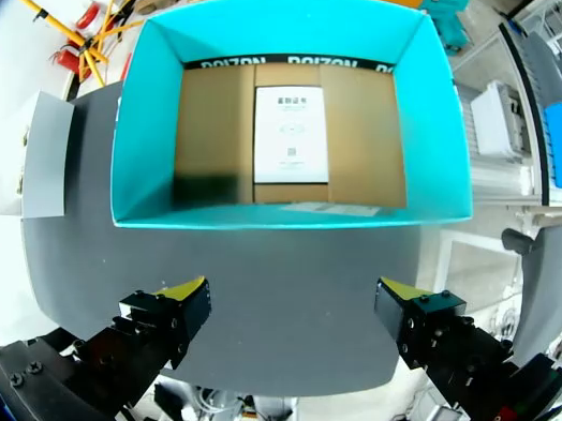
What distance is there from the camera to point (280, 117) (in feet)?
1.120

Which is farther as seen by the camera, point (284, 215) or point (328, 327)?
point (328, 327)

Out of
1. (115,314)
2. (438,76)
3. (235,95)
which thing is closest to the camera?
(438,76)

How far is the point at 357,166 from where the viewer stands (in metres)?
0.338

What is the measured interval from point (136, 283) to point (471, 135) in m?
1.616

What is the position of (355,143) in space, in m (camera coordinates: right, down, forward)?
(0.118, -0.108, 0.336)

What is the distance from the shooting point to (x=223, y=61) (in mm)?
321

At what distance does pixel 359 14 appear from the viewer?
204 millimetres

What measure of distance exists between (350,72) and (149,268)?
0.506 meters

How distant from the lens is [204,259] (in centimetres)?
36.0

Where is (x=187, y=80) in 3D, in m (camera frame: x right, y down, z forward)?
(-0.176, -0.234, 0.340)

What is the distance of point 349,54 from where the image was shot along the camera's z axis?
290mm

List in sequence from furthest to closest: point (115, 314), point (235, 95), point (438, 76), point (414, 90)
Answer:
point (115, 314), point (235, 95), point (414, 90), point (438, 76)

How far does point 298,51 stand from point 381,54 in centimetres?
13.6

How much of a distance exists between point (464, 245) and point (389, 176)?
393 millimetres

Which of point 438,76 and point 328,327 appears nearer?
point 438,76

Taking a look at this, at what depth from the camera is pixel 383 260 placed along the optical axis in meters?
0.346

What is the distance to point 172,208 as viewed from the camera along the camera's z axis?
13.40 inches

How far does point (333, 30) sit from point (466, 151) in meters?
0.244

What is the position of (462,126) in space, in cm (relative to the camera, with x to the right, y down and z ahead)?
(20.7, -9.5, 18.4)

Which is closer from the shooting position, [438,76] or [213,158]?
[438,76]

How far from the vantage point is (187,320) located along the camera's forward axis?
84mm

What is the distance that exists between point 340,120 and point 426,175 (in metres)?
0.160
